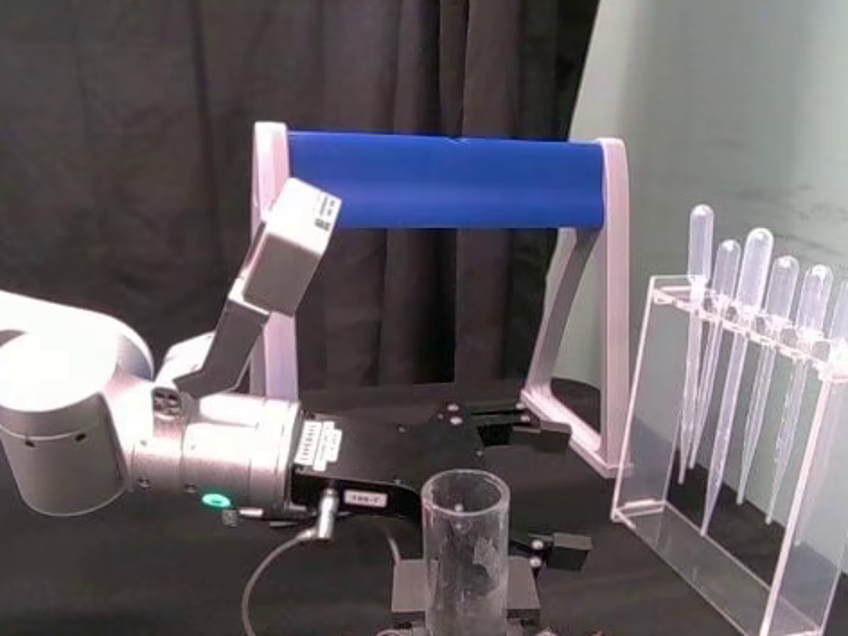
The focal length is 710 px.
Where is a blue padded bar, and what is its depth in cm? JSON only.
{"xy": [396, 182], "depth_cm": 51.9}
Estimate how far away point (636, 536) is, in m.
0.519
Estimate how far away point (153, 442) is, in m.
0.336
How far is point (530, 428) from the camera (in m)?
0.400
